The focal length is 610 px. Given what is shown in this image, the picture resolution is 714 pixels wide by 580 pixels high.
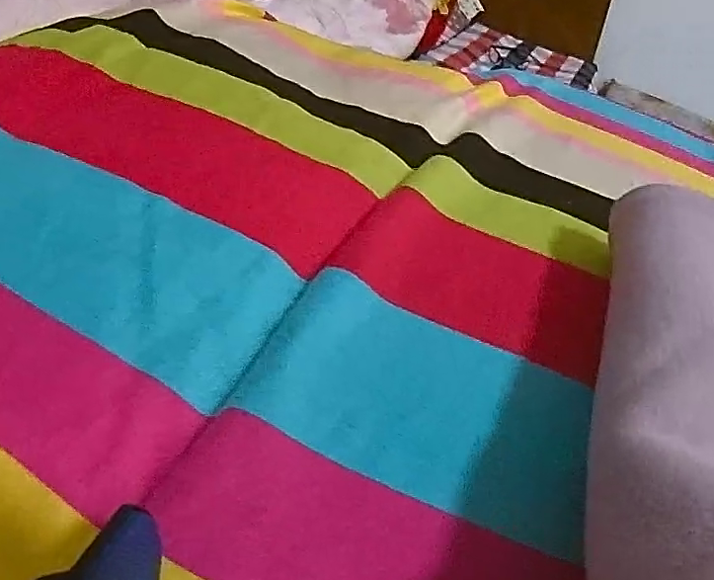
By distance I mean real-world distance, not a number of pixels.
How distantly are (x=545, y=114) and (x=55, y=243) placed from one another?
1.032 ft

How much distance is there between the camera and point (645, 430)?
0.370ft

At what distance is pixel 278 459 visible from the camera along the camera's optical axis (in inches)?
5.46

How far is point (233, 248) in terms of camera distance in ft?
0.659

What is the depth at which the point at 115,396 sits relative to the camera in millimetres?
149

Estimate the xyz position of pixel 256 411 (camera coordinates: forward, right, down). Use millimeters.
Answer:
(149, -25, 30)

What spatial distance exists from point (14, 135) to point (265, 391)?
19.6 cm

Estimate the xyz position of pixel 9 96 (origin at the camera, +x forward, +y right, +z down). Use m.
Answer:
(0.279, -0.187, -0.106)

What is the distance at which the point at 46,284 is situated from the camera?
180 millimetres

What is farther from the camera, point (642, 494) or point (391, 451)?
point (391, 451)

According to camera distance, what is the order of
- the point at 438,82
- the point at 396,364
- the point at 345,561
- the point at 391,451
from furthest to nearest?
the point at 438,82 > the point at 396,364 > the point at 391,451 > the point at 345,561

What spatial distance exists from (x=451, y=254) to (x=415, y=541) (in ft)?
0.373

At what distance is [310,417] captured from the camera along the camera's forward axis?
149 mm

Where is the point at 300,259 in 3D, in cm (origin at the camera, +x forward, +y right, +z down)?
(20.1, -1.9, -1.0)

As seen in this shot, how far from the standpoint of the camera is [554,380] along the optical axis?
0.555 feet

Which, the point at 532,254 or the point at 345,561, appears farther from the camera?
the point at 532,254

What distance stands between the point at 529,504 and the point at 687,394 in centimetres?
4.5

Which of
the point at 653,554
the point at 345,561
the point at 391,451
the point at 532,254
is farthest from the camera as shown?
the point at 532,254

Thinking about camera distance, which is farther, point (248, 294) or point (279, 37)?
point (279, 37)

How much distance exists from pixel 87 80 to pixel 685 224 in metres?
0.291

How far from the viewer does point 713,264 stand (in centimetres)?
16.2

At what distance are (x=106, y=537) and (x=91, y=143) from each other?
19.9 cm

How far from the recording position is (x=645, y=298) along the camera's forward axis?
0.156 meters
